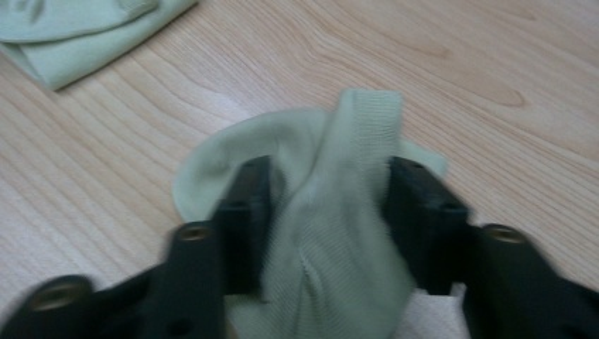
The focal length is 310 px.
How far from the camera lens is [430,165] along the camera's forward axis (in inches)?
4.47

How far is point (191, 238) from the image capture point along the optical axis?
2.58 inches

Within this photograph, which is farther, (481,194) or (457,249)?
(481,194)

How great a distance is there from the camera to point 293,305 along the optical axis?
8.3 cm

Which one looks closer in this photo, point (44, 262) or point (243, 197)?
point (243, 197)

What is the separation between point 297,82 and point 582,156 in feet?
0.434

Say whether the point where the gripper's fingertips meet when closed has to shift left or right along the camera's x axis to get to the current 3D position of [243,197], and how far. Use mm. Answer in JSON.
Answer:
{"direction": "left", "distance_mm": 22}

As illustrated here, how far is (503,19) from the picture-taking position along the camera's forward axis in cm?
17.2

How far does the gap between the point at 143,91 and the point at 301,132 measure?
0.075 metres

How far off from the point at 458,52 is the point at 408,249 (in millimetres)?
125

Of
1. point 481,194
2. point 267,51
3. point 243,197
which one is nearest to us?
point 243,197

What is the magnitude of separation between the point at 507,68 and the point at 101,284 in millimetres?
200

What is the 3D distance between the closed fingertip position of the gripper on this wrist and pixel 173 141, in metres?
0.061

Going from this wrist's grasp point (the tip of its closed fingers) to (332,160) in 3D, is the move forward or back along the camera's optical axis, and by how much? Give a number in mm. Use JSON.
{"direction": "back", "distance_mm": 21}

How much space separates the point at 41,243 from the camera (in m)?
0.099

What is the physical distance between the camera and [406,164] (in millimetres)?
89

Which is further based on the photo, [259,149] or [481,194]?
[481,194]

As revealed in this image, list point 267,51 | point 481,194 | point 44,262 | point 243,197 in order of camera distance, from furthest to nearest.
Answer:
point 267,51, point 481,194, point 44,262, point 243,197

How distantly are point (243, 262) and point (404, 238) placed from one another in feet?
0.136

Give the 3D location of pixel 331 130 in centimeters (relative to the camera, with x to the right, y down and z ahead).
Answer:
(1.0, -1.2, 9.5)

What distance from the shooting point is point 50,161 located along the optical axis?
0.363 feet

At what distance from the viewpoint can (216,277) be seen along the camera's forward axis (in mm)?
55

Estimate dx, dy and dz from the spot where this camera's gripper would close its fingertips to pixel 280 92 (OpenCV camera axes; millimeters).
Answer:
(-17, -40, 22)

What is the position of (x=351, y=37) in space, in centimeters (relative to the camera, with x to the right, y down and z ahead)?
(2.6, -6.6, 15.3)

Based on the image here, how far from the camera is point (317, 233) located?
88mm

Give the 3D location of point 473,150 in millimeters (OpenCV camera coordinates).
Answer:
(76, -8, 132)

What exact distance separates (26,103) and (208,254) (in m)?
0.115
